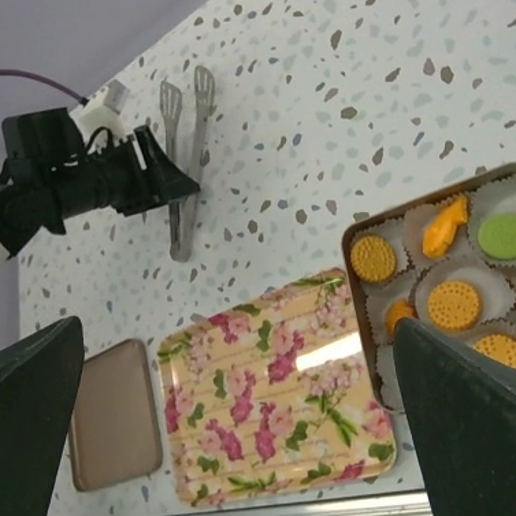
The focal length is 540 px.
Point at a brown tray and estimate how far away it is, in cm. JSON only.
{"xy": [512, 169], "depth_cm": 46.3}
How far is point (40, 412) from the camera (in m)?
0.119
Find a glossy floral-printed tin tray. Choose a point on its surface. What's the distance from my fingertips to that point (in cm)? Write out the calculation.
Where the fingertips would meet: pixel (237, 332), depth ~ 14.9 cm
Glossy floral-printed tin tray: pixel (273, 409), depth ~ 60.4 cm
Ahead = object depth - fingertip depth = 60.4 - 14.9 = 45.5 cm
Right of the fingertips ~ 3.6 cm
Down from the fingertips ~ 14.2 cm
Distance = sqrt(ahead**2 + right**2 + down**2) = sqrt(45.5**2 + 3.6**2 + 14.2**2) = 47.8 cm
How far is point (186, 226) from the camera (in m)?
0.739
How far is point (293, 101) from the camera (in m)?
0.670
